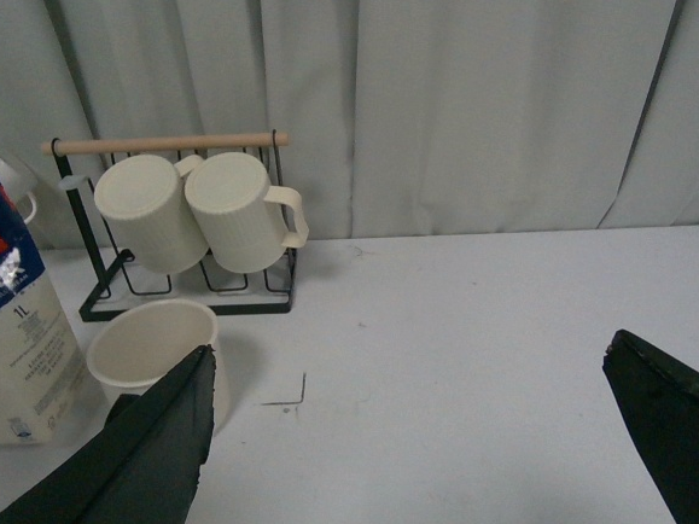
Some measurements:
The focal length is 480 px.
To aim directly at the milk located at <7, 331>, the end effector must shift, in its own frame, down.
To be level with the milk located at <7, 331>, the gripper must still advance 0.15 metres.
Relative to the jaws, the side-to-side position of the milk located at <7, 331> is 0.22 metres to the left.
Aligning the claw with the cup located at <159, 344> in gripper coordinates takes 0.17 metres to the left and 0.21 metres down.
